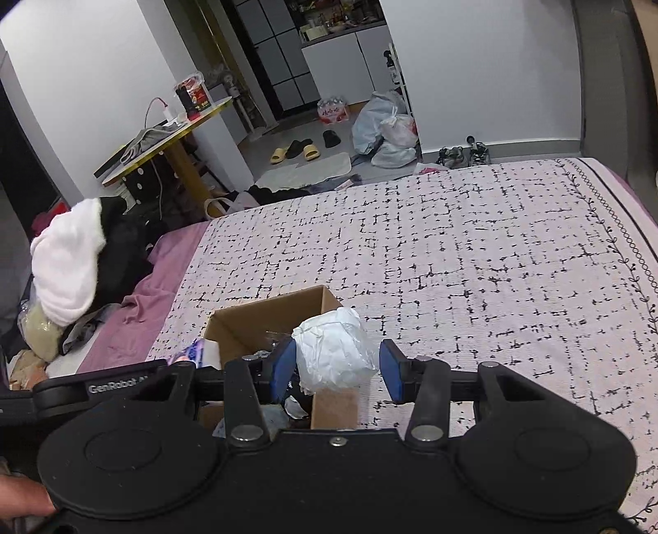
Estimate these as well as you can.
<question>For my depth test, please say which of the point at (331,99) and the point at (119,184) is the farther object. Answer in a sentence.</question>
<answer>The point at (331,99) is the farther one.</answer>
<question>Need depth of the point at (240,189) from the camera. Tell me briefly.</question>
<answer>Approximately 6.0 ft.</answer>
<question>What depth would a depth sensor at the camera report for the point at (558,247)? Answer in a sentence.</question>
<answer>It's about 1.1 ft away.</answer>
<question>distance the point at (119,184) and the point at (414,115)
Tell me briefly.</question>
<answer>approx 5.2 ft</answer>
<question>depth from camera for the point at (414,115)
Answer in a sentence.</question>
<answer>The depth is 4.3 ft.</answer>
